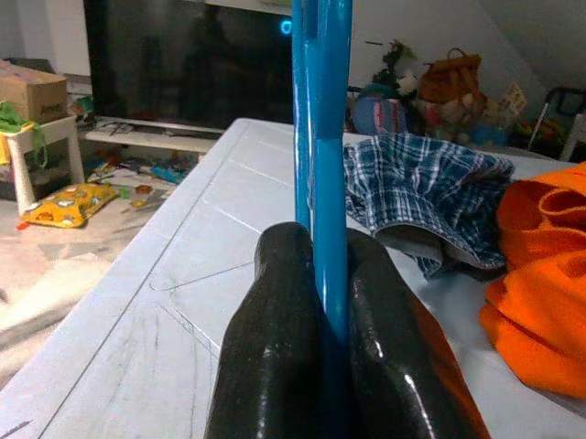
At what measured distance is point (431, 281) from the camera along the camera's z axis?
299 mm

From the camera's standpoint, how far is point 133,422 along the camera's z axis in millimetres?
165

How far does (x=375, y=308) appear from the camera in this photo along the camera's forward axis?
0.206 feet

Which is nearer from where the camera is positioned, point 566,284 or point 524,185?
point 566,284

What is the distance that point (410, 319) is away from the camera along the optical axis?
0.201 ft

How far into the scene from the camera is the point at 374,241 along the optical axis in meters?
0.083

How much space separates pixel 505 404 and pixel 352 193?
16.2cm

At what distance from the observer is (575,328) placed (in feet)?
0.626

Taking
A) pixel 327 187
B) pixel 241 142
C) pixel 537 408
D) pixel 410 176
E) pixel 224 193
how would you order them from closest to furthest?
pixel 327 187 → pixel 537 408 → pixel 410 176 → pixel 224 193 → pixel 241 142

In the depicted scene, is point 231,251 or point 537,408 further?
point 231,251

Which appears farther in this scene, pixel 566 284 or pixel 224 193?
pixel 224 193

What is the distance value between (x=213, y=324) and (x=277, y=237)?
0.533ft

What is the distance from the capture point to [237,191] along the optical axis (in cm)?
42.9

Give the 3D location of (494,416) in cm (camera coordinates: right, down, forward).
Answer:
(10.5, 10.3, 19.1)

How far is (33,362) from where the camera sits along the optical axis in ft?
0.624

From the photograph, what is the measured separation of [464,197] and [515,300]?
0.303ft

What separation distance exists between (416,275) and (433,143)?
10.8 centimetres

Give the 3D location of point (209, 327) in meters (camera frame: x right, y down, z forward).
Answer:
(-0.051, 0.066, 0.225)

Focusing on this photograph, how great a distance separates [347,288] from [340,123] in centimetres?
3.5

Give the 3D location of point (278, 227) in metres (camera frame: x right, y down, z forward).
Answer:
(-0.004, 0.002, 0.090)

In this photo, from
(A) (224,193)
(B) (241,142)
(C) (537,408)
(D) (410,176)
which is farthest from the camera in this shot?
(B) (241,142)

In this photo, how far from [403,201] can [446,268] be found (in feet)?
0.373

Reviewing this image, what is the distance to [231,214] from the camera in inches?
14.60
